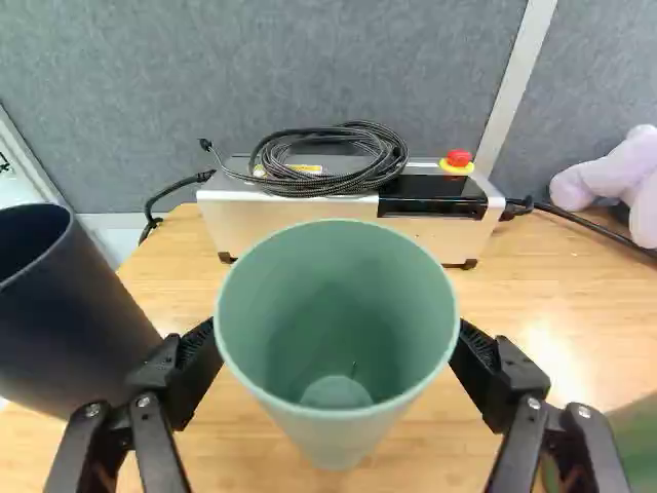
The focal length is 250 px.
**Question:** Give me the direct distance from the dark cup at pixel (67, 323) to the wooden table at pixel (534, 297). Give it in inches. Just the number.
**Answer:** 16.6

**Question:** Give me the direct distance from point (568, 243) to point (295, 217). Give it in inches. Just the number.
**Answer:** 16.7

**Question:** Give me the direct distance from point (505, 232) to point (517, 258). Give it in inches. Just the number.
**Answer:** 2.4

**Question:** Give me the direct distance from point (422, 180) to point (271, 461). Give it in inches. Just the number.
**Answer:** 12.7

**Question:** Checking: how far is the dark cup at pixel (67, 323) from my camera right now, in inches? Just the number.
**Answer:** 4.6

